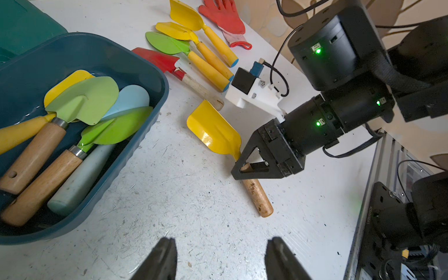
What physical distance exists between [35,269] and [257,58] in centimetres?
55.0

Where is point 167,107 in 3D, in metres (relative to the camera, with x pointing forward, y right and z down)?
(0.348, -0.103, -0.056)

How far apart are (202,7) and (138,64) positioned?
1.138 ft

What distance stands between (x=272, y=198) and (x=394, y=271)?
0.229 meters

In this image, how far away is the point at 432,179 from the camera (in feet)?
0.968

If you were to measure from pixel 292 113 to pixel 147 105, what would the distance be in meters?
0.217

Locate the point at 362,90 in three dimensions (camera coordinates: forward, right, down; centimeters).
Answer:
(19.9, 14.0, -4.8)

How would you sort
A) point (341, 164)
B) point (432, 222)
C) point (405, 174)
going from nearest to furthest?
point (432, 222) < point (341, 164) < point (405, 174)

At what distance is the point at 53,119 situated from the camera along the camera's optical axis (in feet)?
0.785

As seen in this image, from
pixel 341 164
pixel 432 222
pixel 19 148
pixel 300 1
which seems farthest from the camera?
pixel 300 1

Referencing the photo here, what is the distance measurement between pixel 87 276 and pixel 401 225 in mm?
455

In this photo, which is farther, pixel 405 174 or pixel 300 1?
pixel 300 1

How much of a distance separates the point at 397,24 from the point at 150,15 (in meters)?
0.591

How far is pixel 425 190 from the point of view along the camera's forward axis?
0.968 feet

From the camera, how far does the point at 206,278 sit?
0.244 metres

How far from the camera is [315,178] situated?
15.43 inches

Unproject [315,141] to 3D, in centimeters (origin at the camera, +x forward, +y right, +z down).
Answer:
(23.6, 11.0, 0.2)

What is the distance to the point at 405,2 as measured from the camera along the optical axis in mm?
440

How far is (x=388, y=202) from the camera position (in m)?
0.420

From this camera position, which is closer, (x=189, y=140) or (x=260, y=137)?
(x=260, y=137)

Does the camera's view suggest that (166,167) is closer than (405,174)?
Yes

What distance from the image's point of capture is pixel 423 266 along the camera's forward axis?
0.371 metres

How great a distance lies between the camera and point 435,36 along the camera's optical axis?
162mm
